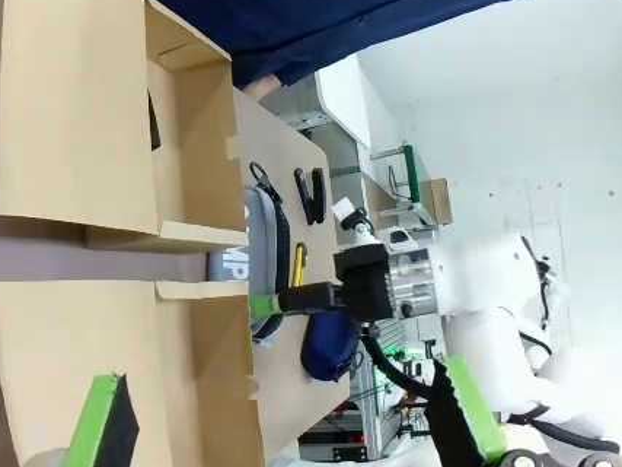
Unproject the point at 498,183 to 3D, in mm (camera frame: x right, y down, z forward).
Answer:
(1361, -362, 3653)

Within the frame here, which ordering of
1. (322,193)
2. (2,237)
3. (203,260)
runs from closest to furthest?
(2,237) < (203,260) < (322,193)

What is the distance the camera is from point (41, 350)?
0.883 feet

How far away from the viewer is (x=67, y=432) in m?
0.276

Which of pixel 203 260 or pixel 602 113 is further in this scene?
pixel 602 113

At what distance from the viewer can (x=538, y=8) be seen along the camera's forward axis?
280.6 centimetres

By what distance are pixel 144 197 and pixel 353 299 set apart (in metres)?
0.298

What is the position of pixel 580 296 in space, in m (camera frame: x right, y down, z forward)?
(1.855, 0.419, 3.291)

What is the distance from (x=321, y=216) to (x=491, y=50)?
2.705 meters

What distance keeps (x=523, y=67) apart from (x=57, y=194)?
3693 millimetres

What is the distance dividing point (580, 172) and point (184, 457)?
3580 millimetres

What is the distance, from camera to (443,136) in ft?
12.662

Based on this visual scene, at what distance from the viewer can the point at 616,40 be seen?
117.28 inches

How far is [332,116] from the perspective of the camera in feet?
4.930

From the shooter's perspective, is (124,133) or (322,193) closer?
(124,133)

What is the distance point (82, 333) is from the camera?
0.312m

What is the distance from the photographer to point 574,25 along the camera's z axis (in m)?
2.906

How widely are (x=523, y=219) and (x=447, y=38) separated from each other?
1.343 metres

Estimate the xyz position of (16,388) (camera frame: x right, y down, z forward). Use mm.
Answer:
(-154, 83, 241)

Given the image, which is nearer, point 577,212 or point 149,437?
point 149,437

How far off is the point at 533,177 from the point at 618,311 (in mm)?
1111

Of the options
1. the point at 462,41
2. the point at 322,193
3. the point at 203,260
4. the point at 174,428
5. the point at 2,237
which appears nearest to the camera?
the point at 2,237

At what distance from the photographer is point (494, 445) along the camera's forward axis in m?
0.104
